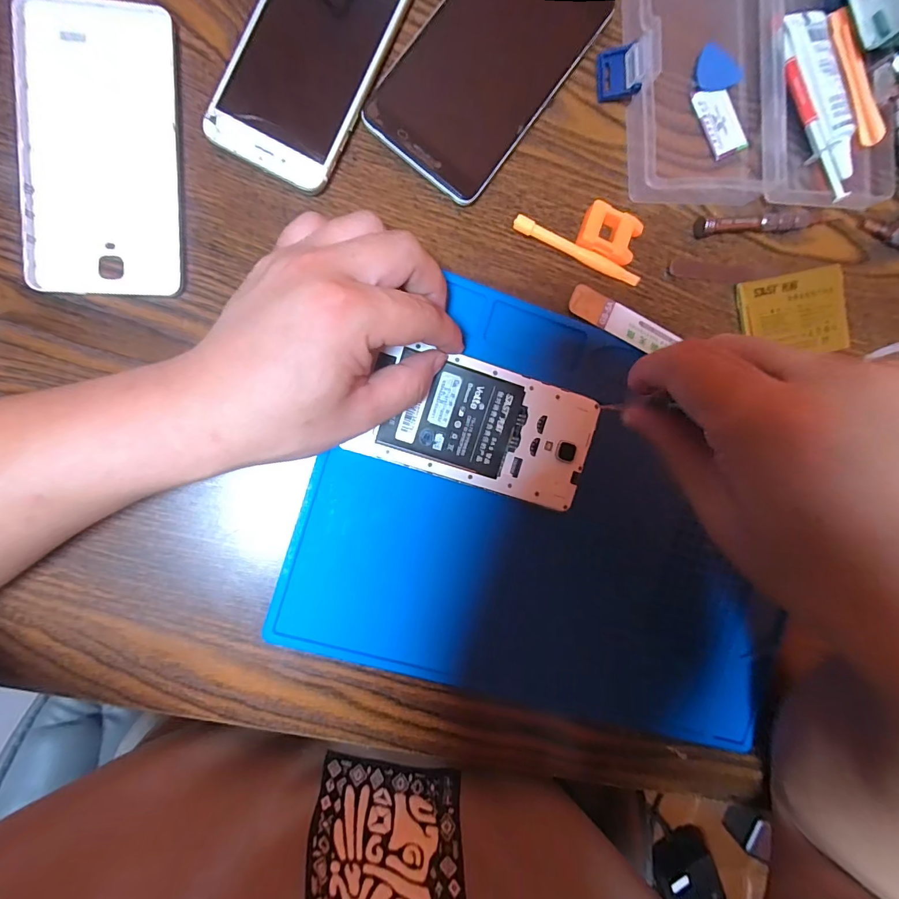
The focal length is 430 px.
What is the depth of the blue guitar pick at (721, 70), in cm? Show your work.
Opposite edges: (712, 42), (712, 92)
Physical size ≈ 3.0 cm
Size in pixels = 92 − 42 = 50 px
Depth = focal length × physical size / size in pixels = 430 × 3.0 / 50 = 25.8 cm
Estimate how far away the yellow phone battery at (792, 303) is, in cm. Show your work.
Opposite edges: (737, 308), (846, 308)
Physical size ≈ 7.1 cm
Size in pixels = 846 − 737 = 109 px
Depth = focal length × physical size / size in pixels = 430 × 7.1 / 109 = 28.0 cm
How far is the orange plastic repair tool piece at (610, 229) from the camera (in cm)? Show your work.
Opposite edges: (578, 231), (633, 257)
Physical size ≈ 3.6 cm
Size in pixels = √((633 − 578)² + (257 − 231)²) = 61 px
Depth = focal length × physical size / size in pixels = 430 × 3.6 / 61 = 25.4 cm
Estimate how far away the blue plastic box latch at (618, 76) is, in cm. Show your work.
Opposite edges: (619, 46), (619, 102)
Physical size ≈ 3.3 cm
Size in pixels = 102 − 46 = 56 px
Depth = focal length × physical size / size in pixels = 430 × 3.3 / 56 = 25.3 cm
